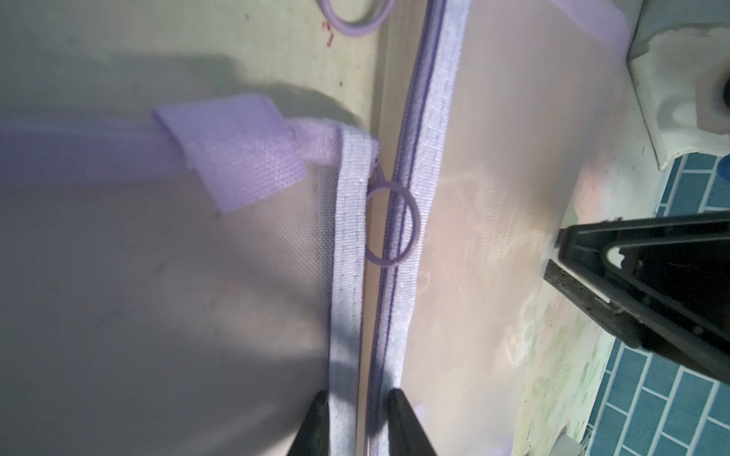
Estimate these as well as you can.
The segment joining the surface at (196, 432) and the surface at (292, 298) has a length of 42 mm.
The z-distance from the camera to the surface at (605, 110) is 214 mm.
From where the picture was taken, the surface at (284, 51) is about 67 mm away.
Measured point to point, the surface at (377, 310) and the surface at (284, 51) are 75 mm apart.
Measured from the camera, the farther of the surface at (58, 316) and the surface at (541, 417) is the surface at (541, 417).
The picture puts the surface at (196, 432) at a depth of 70 mm.
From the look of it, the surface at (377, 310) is 91 mm from the camera.
